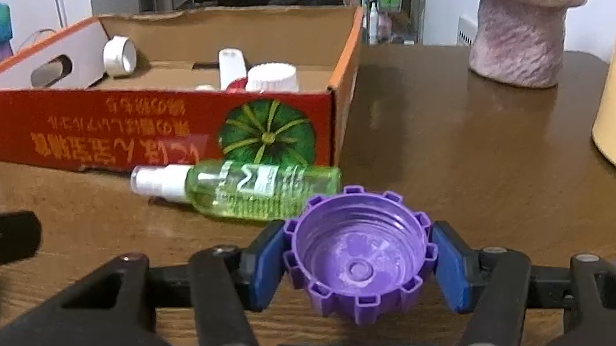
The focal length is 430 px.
<question>Tell me how wide the purple cap seen at (359, 252) is.</question>
<answer>4.9 cm.</answer>
<question>I want to know how far the purple cap seen at (359, 252) is from the camera.</question>
<answer>14.4 cm.</answer>
<question>Of the spray bottle seen at (245, 189) and the table seen at (474, 152), which is a longer way from the camera?</question>
<answer>The table.</answer>
